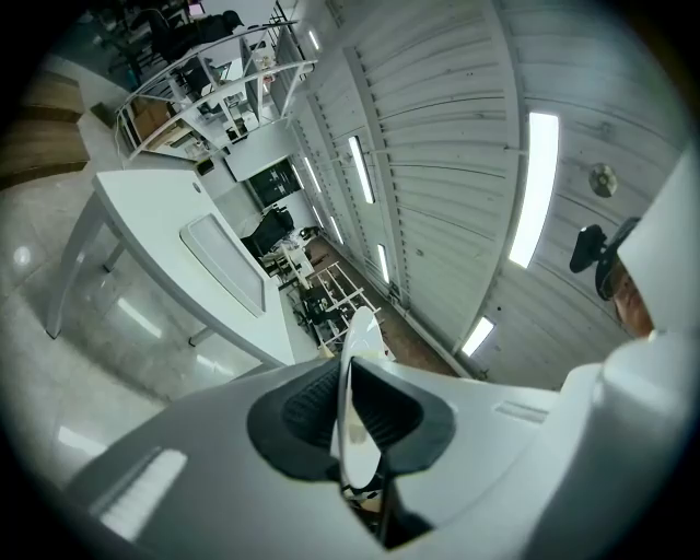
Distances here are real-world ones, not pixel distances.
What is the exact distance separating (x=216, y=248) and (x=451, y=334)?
12.095 feet

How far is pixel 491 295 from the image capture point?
1.64 m

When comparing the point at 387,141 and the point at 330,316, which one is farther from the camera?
the point at 330,316

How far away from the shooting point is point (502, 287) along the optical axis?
1444mm

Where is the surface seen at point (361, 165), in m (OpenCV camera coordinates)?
(0.176, -1.586, 2.054)

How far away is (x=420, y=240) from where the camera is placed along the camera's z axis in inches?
95.25

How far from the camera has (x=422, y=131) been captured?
1.30 metres

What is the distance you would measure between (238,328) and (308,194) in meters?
4.27

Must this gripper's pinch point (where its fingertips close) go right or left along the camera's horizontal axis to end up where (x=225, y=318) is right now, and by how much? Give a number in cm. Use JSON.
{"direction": "left", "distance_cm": 29.2}

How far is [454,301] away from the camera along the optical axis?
2.39 metres

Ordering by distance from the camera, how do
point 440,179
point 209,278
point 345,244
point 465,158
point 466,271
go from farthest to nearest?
point 345,244 → point 466,271 → point 440,179 → point 465,158 → point 209,278

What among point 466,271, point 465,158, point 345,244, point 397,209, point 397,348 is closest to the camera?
point 465,158

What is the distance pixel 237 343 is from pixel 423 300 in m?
3.50

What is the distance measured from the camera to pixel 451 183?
56.06 inches

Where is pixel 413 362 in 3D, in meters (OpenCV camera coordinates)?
(1.375, 1.787, 3.143)

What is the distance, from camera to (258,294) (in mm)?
553

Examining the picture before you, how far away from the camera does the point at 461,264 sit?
191.4 cm

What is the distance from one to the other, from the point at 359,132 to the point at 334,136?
968 mm

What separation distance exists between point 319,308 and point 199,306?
11.073 ft

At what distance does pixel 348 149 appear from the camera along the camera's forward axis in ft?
8.53

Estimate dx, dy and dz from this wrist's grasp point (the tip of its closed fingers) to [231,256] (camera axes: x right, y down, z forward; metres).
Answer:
(-0.405, -0.127, 0.378)

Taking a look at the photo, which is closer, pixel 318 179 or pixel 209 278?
pixel 209 278

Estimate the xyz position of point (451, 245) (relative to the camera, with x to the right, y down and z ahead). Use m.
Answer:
(1.320, -0.425, 1.915)

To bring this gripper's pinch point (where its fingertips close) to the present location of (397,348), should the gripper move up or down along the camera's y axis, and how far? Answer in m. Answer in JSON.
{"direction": "down", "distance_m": 1.496}

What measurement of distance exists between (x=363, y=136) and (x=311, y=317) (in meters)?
3.52

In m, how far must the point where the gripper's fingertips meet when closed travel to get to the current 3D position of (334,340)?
3.79

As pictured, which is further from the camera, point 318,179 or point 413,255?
point 318,179
